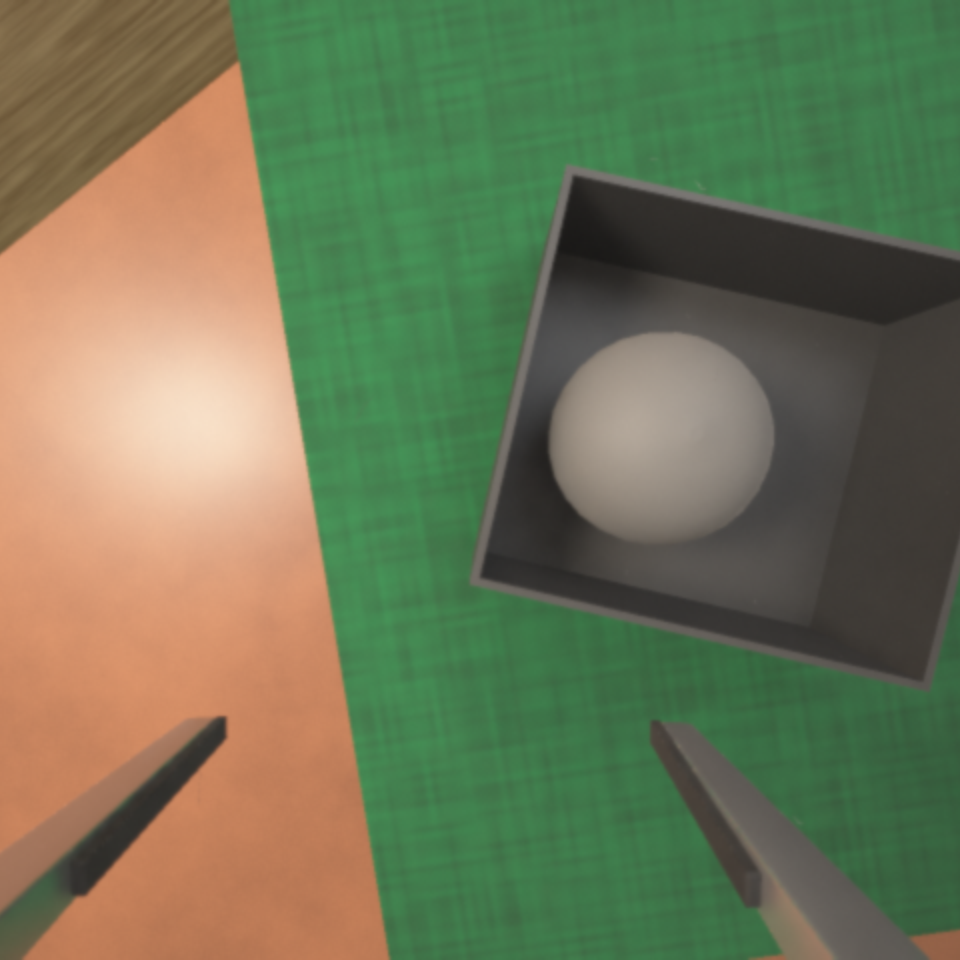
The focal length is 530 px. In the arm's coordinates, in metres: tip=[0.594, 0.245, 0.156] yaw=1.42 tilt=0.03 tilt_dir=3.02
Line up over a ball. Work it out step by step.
Ball: at (661, 439)
Going straight down, the gripper lands at: (456, 617)
Gap right in the image ≈ 0.056 m
Gap up in the image ≈ 0.066 m
Image right, in the arm's axes = (cos(yaw), sin(yaw)) = (cos(1.42), sin(1.42)) = (0.150, 0.989)
Image up, in the arm's axes = (-sin(yaw), cos(yaw)) = (-0.989, 0.150)
Move = gap right * image right + gap up * image up = 0.056 * (0.150, 0.989) + 0.066 * (-0.989, 0.150) = (-0.057, 0.065) m
Target = tip + move = (0.594, 0.245) + (-0.057, 0.065) = (0.537, 0.310) m
Distance to move = sqrt((-0.057)^2 + 0.065^2) = 0.086 m
Already lined up (within 0.02 m)? 0.086 >= 0.02, so no
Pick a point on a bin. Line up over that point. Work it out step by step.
Bin: at (841, 387)
Going straight down, the gripper lands at: (456, 617)
Gap right in the image ≈ 0.145 m
Gap up in the image ≈ 0.089 m
Image right, in the arm's axes = (cos(yaw), sin(yaw)) = (cos(1.42), sin(1.42)) = (0.150, 0.989)
Image up, in the arm's axes = (-sin(yaw), cos(yaw)) = (-0.989, 0.150)
Move = gap right * image right + gap up * image up = 0.145 * (0.150, 0.989) + 0.089 * (-0.989, 0.150) = (-0.066, 0.157) m
Target = tip + move = (0.594, 0.245) + (-0.066, 0.157) = (0.528, 0.402) m
Distance to move = sqrt((-0.066)^2 + 0.157^2) = 0.170 m
Already lined up (within 0.02 m)? 0.170 >= 0.02, so no
